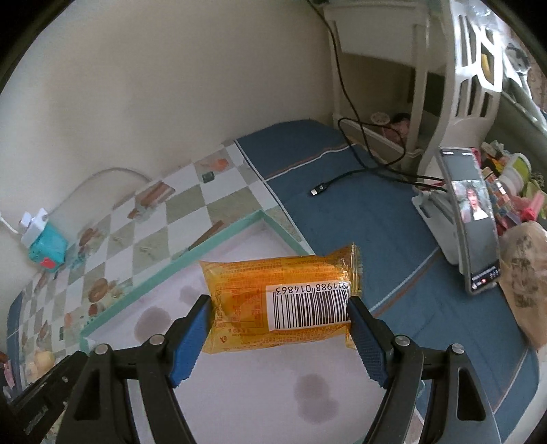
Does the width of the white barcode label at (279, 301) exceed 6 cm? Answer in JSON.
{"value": false}
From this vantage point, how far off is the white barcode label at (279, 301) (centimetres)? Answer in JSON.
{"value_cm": 10.3}
